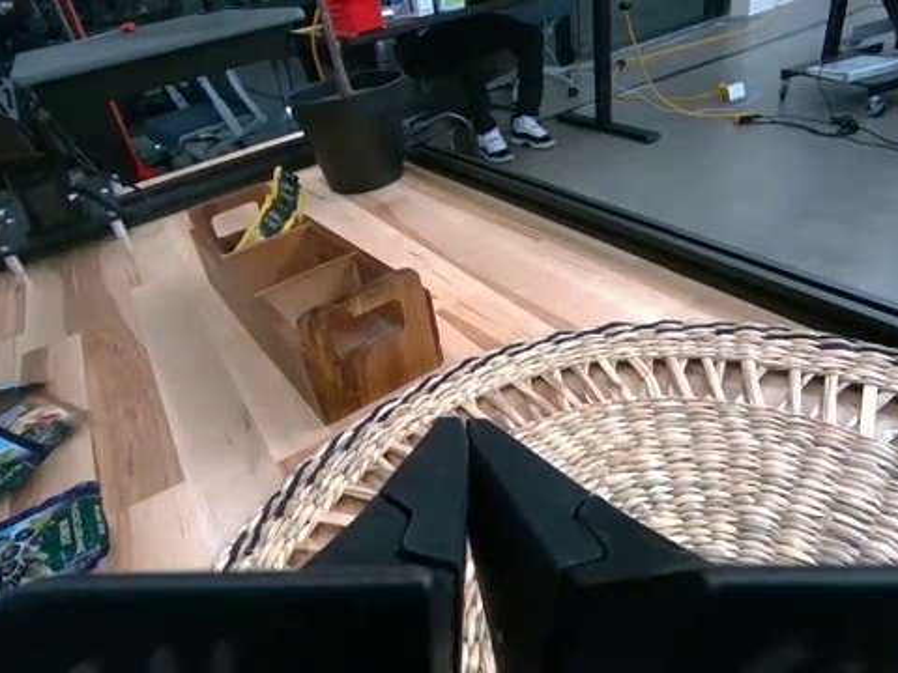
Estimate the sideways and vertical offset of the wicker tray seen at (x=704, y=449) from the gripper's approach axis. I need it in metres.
0.113 right, 0.081 down
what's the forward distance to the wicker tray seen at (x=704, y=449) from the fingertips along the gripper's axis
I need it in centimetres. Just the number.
13.1
